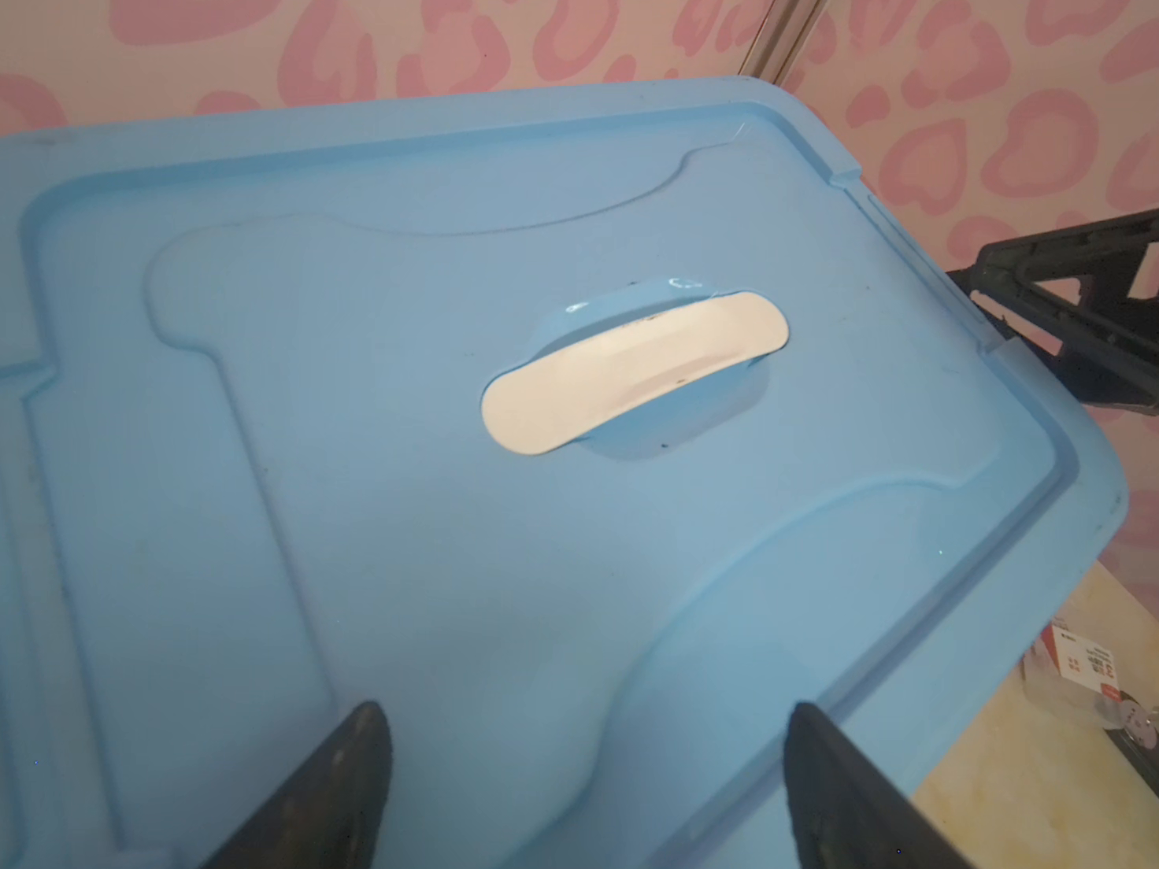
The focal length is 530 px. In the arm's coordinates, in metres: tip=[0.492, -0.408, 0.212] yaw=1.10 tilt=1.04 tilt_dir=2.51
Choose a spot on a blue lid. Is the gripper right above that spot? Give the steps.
Blue lid: pixel (419, 533)
Going straight down, the gripper lands at: (554, 742)
Offset right in the picture: about -0.033 m
Offset up in the picture: about 0.038 m
Picture right, in the arm's axes = (cos(yaw), sin(yaw)) = (cos(1.10), sin(1.10)) = (0.454, 0.891)
Picture up, in the arm's axes = (-sin(yaw), cos(yaw)) = (-0.891, 0.454)
Move = offset right * picture right + offset up * picture up = -0.033 * (0.454, 0.891) + 0.038 * (-0.891, 0.454) = (-0.049, -0.012) m
New position = tip + move = (0.492, -0.408) + (-0.049, -0.012) = (0.443, -0.420) m
Length of the move = sqrt((-0.049)^2 + (-0.012)^2) = 0.050 m
Lined up (within 0.02 m)? 0.050 >= 0.02, so no
